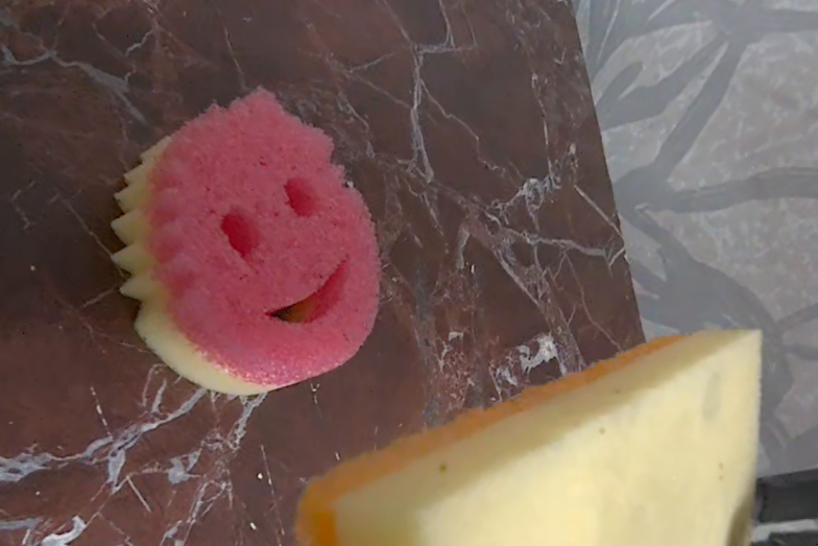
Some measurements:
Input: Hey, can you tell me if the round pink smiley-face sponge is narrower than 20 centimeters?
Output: yes
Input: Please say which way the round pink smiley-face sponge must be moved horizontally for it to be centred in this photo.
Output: right
